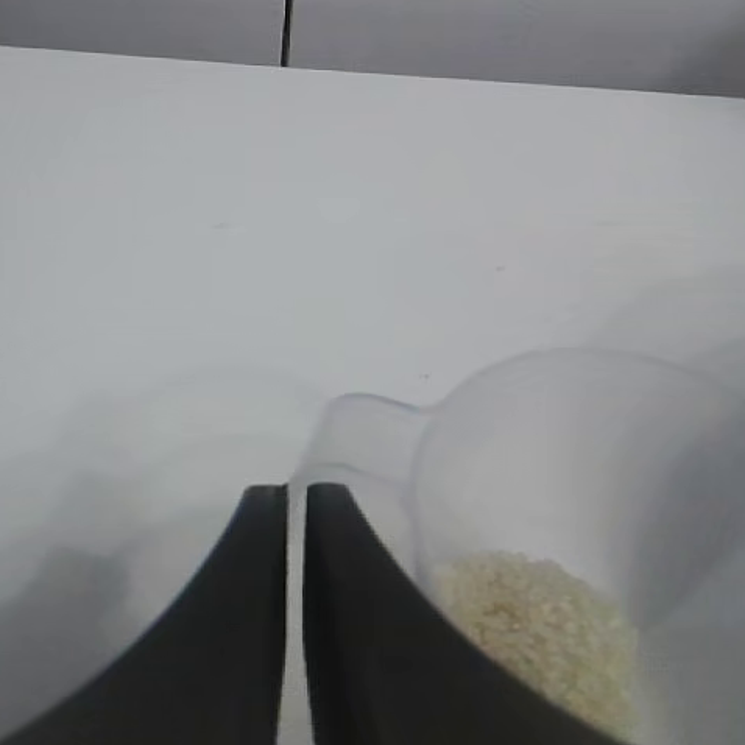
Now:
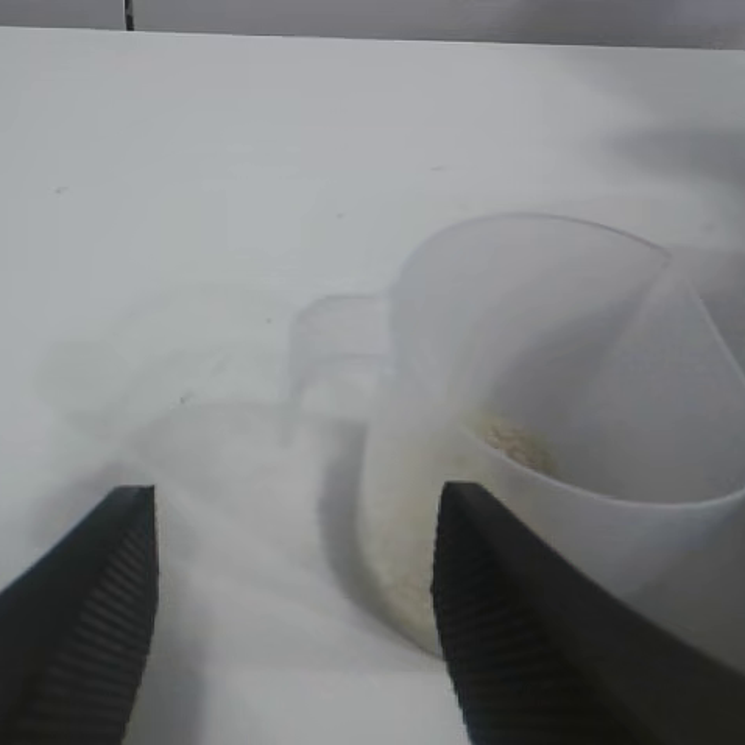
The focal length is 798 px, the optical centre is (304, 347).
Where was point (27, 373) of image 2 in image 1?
[165, 416]
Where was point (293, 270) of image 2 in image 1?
[433, 327]
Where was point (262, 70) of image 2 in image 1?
[404, 116]
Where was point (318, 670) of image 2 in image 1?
out of view
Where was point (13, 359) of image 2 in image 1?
[153, 401]
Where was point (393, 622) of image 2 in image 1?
hidden
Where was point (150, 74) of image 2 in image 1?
[293, 115]
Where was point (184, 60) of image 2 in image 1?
[327, 102]
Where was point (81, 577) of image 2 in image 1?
on the gripper
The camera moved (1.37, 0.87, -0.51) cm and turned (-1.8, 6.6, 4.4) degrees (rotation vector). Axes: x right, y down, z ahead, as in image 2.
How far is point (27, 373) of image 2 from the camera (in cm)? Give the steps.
Same point in image 1: (165, 416)
Lens distortion: small
With the camera's turn undone = (165, 416) rotated by (1.8, -6.6, -4.4) degrees = (73, 407)
Disparity in x = 73 - 27 = 46 px
Pixels from centre = 73 - 304 = -231 px
Depth = (focal length × move right - pixels from centre × move ahead) / disparity = (798 × 1.37 - (-231) × (-0.51)) / 46 = (1093.26 - 117.81) / 46 = 975.45 / 46 = 21.2 cm
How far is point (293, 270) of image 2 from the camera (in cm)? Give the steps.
Same point in image 1: (433, 327)
Lens distortion: small
With the camera's turn undone = (433, 327) rotated by (1.8, -6.6, -4.4) degrees = (337, 296)
Disparity in x = 337 - 293 = 44 px
Pixels from centre = 337 - 304 = 33 px
Depth = (focal length × move right - pixels from centre × move ahead) / disparity = (798 × 1.37 - 33 × (-0.51)) / 44 = (1093.26 - (-16.83)) / 44 = 1110.09 / 44 = 25.2 cm
